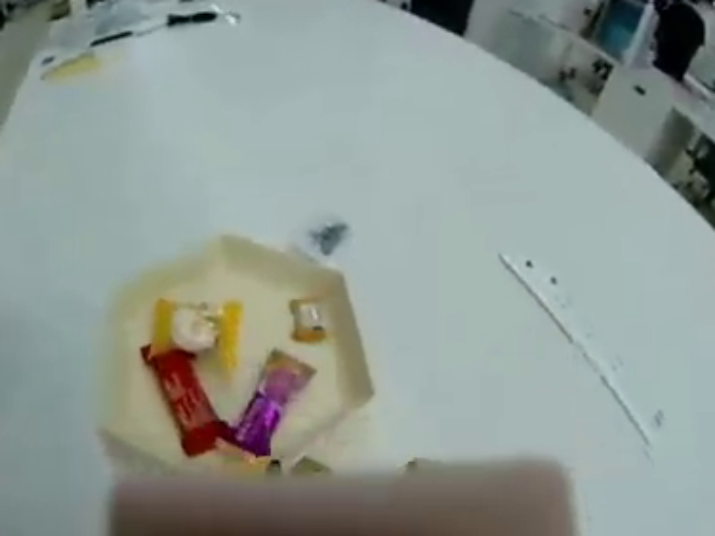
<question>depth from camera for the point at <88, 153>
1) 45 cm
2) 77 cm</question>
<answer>1)</answer>
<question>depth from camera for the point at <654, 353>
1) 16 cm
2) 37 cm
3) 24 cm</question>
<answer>2)</answer>
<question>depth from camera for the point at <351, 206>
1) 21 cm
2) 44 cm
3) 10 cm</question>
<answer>2)</answer>
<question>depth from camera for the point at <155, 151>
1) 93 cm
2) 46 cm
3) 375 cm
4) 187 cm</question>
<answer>2)</answer>
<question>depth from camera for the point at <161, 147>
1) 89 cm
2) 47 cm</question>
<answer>2)</answer>
